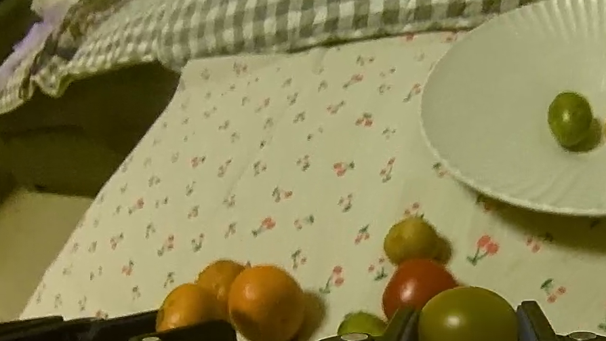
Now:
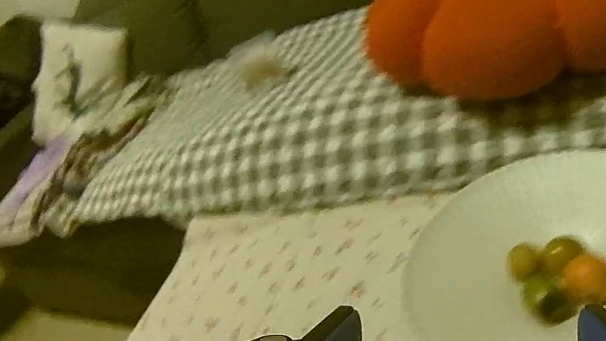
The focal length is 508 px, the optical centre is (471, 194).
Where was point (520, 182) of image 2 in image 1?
[555, 20]
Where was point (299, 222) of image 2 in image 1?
[306, 58]
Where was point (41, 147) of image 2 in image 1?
[40, 17]
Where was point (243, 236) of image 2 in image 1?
[243, 75]
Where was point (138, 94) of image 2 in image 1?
out of view
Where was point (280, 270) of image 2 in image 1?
[280, 105]
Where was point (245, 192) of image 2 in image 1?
[249, 30]
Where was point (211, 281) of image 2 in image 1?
[202, 119]
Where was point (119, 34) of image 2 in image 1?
out of view
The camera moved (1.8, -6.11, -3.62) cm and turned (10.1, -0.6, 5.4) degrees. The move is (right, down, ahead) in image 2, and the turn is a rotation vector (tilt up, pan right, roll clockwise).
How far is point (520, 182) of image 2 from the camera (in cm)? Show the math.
In image 1: (555, 20)
Lens distortion: too large to triangulate
Estimated depth ≈ 40.2 cm
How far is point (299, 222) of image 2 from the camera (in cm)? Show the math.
In image 1: (306, 58)
Lens distortion: too large to triangulate
Estimated depth ≈ 50.8 cm
